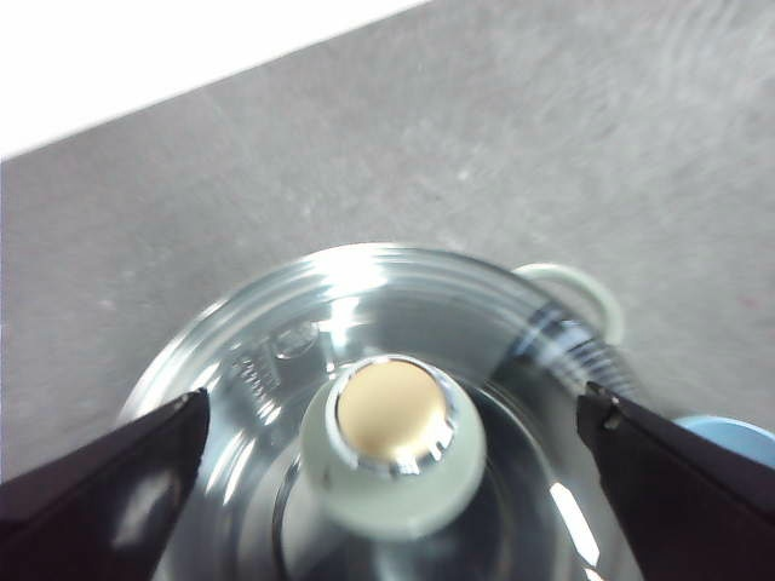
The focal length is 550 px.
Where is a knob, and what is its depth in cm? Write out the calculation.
Location: (392, 443)
Edge pixels: (345, 371), (441, 526)
Apparent span = sqrt((441 - 345)**2 + (526 - 371)**2) = 182 px
Physical span ~ 6.4 cm
Distance from the camera = focal length * physical span / apparent span = 550 * 6.4 / 182 = 19.3 cm
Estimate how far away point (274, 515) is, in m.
0.316
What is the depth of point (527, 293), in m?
0.288
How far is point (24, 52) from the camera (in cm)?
49.0
